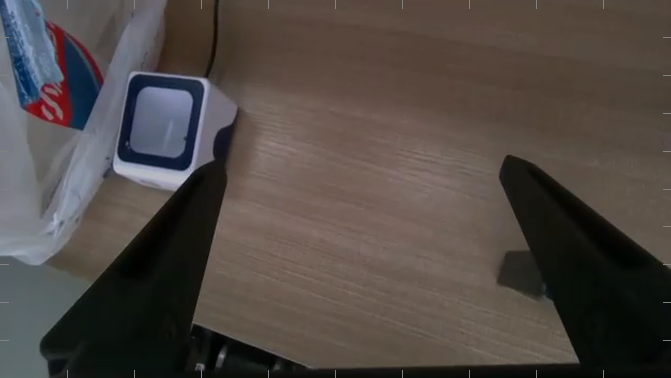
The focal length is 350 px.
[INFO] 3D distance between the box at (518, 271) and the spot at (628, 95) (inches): 8.2
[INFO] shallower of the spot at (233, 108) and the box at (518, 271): box at (518, 271)
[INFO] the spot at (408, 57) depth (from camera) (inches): 15.0
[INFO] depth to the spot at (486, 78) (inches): 14.3
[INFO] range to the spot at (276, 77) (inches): 15.6
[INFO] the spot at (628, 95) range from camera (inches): 13.5
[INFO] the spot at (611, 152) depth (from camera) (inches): 13.1
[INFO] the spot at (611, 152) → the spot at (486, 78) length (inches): 5.4
